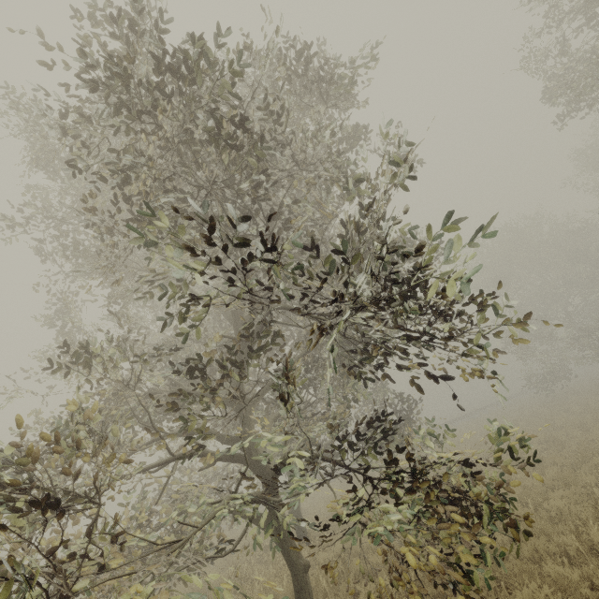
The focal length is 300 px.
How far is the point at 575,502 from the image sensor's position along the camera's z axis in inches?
301

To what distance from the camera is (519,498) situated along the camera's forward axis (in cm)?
929

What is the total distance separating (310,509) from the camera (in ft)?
56.8

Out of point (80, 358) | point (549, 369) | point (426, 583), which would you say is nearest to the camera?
point (80, 358)

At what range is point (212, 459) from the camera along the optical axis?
4602 millimetres

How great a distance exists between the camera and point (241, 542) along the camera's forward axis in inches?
567

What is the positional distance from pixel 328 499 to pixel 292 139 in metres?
17.6

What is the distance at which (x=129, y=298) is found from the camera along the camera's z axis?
34.5 ft

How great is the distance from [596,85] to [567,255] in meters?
22.2

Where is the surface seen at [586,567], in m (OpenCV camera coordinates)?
(5.07, 4.74, 5.30)

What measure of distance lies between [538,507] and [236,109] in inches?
467

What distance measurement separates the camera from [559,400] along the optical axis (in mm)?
25922

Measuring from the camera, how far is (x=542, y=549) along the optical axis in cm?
607

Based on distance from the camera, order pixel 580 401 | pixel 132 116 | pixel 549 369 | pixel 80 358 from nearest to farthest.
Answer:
pixel 132 116 → pixel 80 358 → pixel 580 401 → pixel 549 369

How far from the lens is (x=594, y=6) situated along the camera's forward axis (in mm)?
8891

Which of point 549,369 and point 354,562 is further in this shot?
point 549,369

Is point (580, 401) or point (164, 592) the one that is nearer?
point (164, 592)

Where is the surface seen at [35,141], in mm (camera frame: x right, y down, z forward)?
(-7083, -4225, 8023)

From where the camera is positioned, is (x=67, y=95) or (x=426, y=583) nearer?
(x=67, y=95)

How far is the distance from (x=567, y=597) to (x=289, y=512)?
853cm

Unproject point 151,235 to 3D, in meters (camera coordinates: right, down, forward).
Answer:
(-1.15, -0.50, 2.31)

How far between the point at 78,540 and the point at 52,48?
9093mm

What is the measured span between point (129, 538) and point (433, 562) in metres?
4.38
